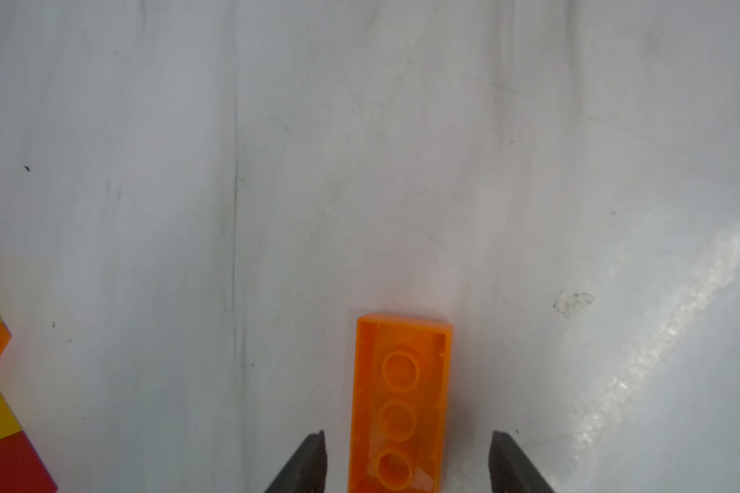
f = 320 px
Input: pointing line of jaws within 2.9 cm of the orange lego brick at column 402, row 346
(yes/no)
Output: Yes
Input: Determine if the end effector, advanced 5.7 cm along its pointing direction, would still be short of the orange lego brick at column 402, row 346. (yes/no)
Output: No
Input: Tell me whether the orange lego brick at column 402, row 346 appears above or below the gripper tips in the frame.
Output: Above
